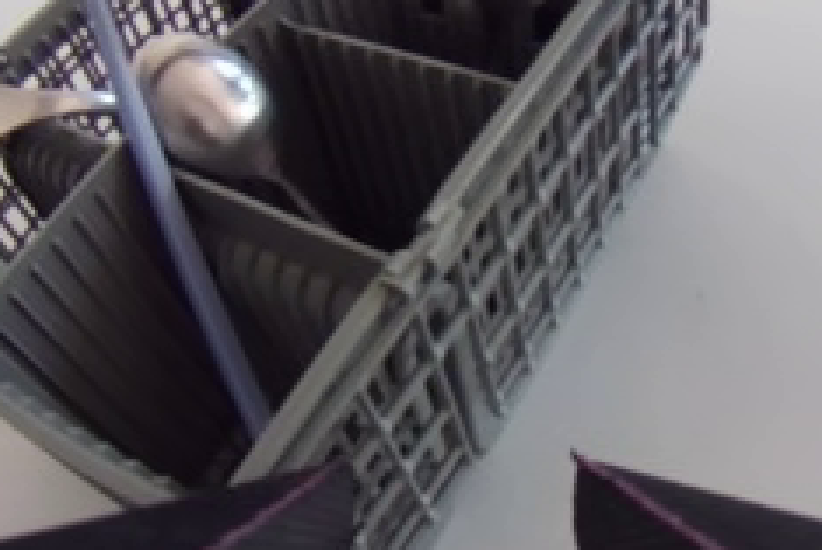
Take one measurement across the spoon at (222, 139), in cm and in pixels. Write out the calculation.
True span ≈ 2.4 cm
Opposite edges: (179, 160), (274, 116)
Apparent span = √((274 − 179)² + (160 − 116)²) = 105 px
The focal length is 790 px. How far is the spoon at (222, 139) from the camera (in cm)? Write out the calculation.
Distance from the camera = focal length × true span ÷ apparent span = 790 × 2.4 ÷ 105 = 18.1 cm
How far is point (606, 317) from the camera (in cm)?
25.7
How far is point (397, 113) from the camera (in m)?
0.199
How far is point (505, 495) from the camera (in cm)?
22.7
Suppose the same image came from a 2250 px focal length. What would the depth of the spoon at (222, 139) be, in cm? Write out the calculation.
Distance from the camera = focal length × true span ÷ apparent span = 2250 × 2.4 ÷ 105 = 51.4 cm
